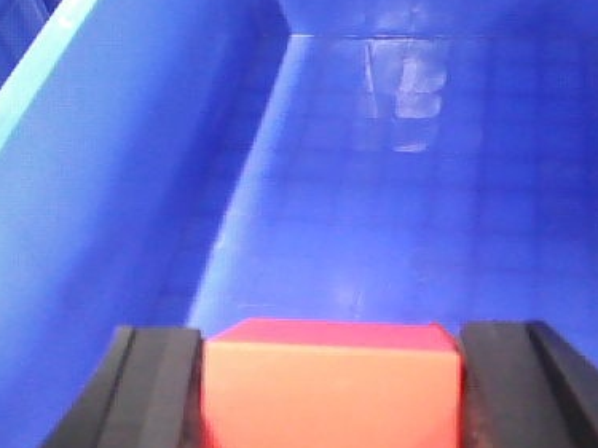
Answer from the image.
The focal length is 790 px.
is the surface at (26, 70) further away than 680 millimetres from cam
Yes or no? no
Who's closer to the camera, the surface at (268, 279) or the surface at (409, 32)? the surface at (268, 279)
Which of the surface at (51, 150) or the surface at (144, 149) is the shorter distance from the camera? the surface at (51, 150)
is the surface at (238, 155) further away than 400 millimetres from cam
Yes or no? yes
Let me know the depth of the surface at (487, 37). 587 millimetres
